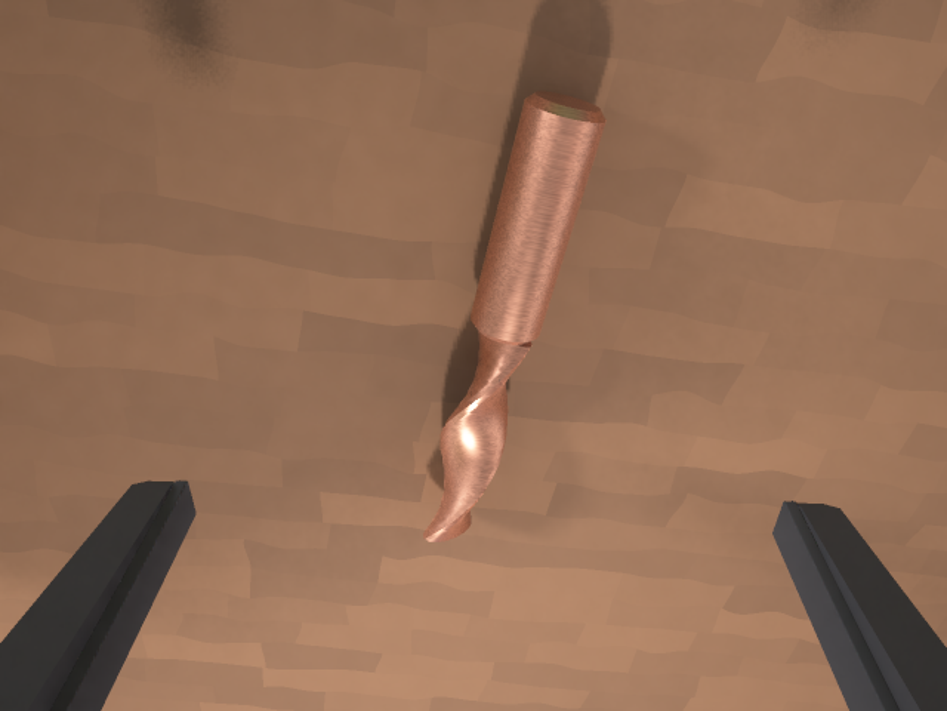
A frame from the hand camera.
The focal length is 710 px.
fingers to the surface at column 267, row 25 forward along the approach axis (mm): 43
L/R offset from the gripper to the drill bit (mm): 5 right
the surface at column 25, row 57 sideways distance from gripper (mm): 70 left
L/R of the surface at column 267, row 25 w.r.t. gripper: left
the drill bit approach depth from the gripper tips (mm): 32
